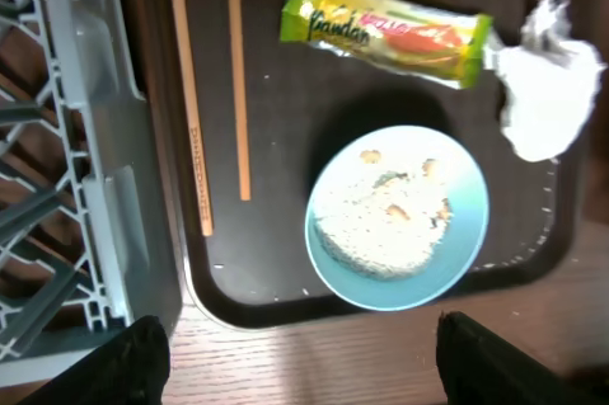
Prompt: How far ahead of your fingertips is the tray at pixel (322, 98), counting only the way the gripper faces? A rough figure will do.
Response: 20 cm

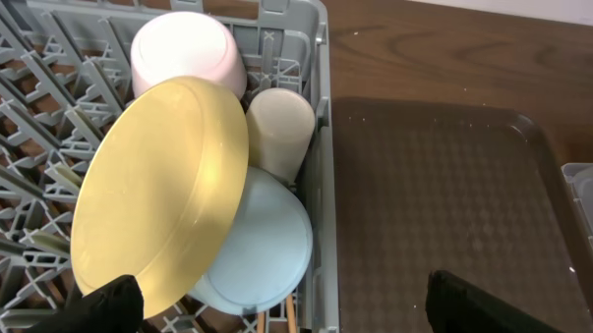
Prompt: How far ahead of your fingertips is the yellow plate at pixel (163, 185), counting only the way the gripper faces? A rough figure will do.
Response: 10 cm

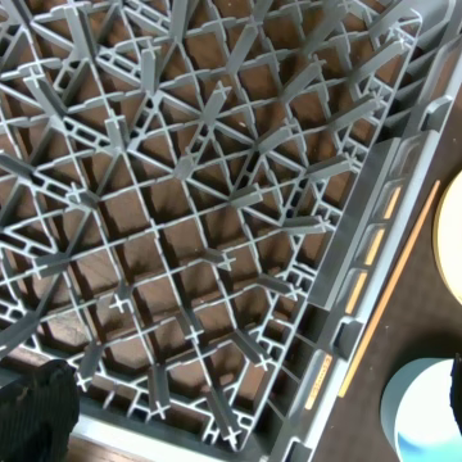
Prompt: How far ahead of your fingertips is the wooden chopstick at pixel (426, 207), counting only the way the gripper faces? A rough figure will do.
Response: 33 cm

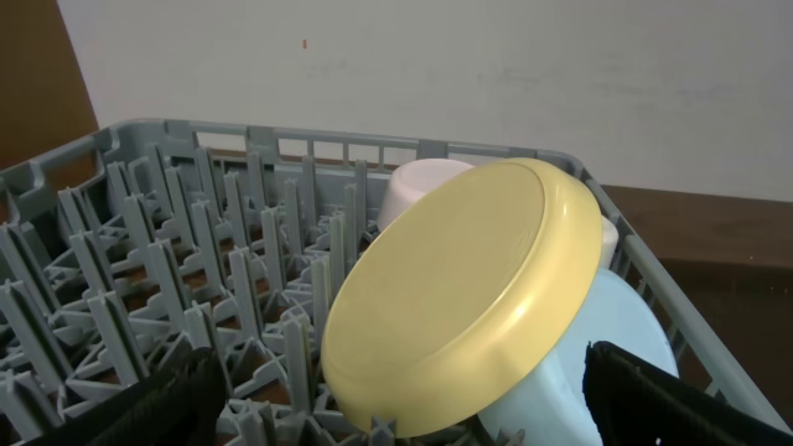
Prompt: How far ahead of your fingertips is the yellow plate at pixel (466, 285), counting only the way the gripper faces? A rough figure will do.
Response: 8 cm

